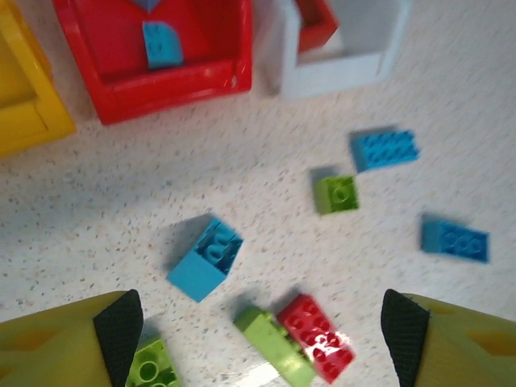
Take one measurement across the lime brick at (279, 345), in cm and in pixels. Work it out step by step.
True span ≈ 2.3 cm
Endpoints: (265, 358), (288, 338)
Span in pixels = √((288 − 265)² + (358 − 338)²) = 30 px
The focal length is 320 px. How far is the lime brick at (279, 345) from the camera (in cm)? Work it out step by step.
Depth = focal length × true span ÷ span in pixels = 320 × 2.3 ÷ 30 = 24.5 cm
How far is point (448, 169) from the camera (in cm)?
34.5
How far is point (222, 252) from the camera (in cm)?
23.3
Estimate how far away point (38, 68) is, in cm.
18.2
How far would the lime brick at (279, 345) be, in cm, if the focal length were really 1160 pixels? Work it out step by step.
Depth = focal length × true span ÷ span in pixels = 1160 × 2.3 ÷ 30 = 88.9 cm
